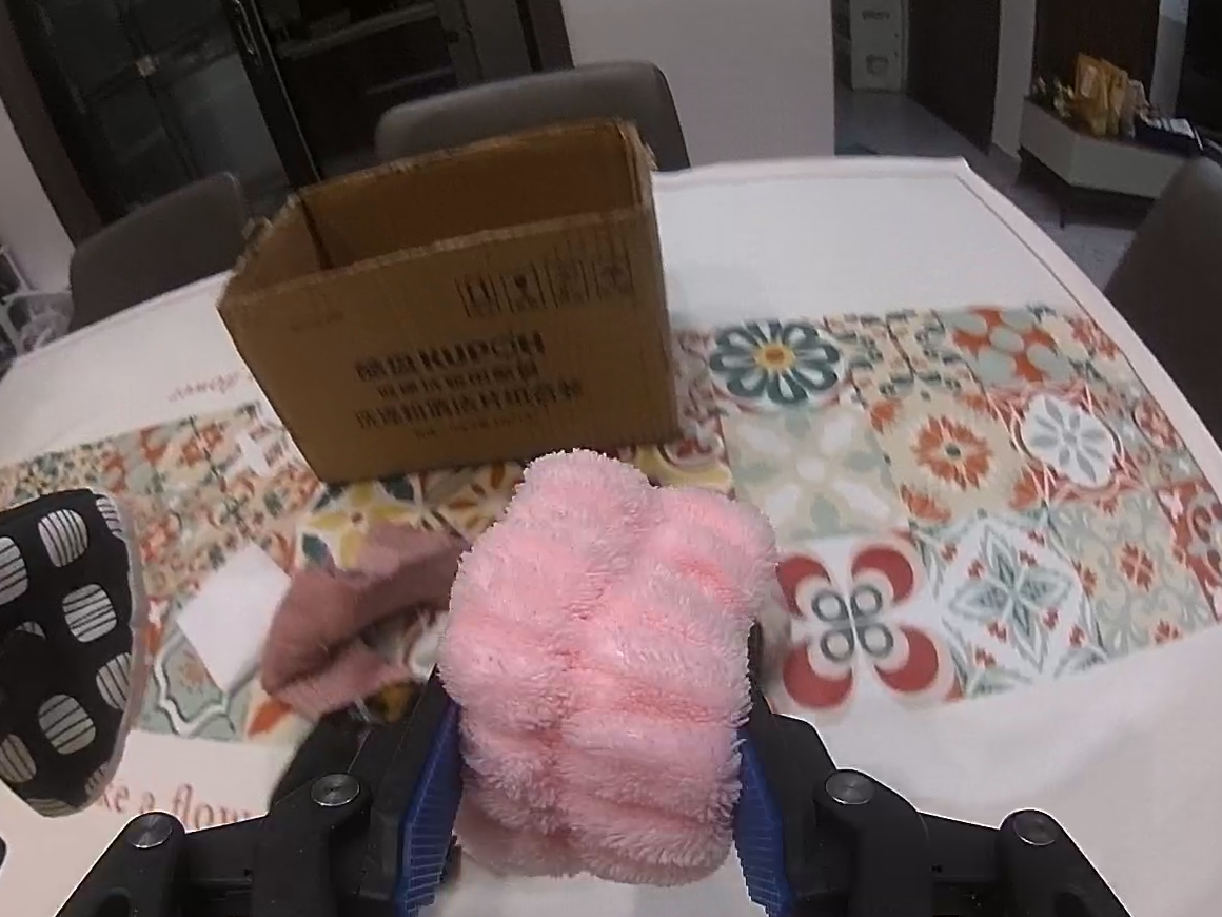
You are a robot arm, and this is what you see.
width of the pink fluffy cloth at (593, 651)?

0.049 meters

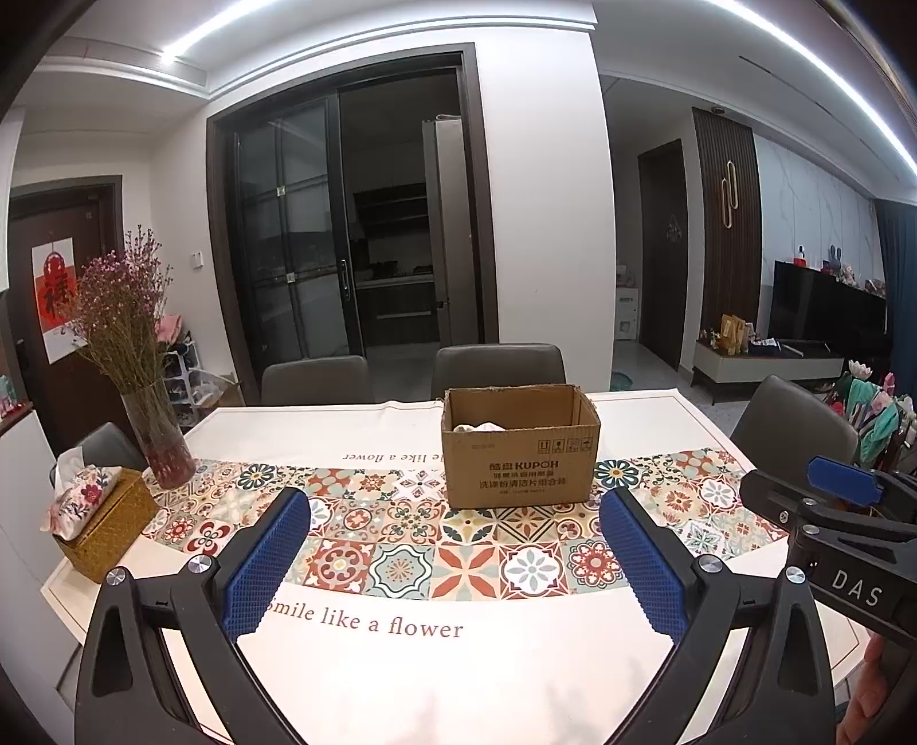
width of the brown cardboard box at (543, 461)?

0.226 meters

